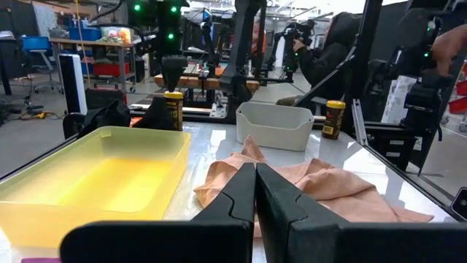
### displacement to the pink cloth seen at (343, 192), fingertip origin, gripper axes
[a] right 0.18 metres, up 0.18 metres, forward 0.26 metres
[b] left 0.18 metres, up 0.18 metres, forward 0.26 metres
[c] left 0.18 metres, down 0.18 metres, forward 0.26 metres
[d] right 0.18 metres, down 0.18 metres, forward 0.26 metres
[d] right 0.18 metres, down 0.18 metres, forward 0.26 metres

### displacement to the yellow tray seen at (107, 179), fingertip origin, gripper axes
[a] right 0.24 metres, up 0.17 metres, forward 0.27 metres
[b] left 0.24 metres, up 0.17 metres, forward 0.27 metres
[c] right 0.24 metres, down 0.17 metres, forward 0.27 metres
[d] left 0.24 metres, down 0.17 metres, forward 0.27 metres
[d] left 0.24 metres, down 0.17 metres, forward 0.27 metres

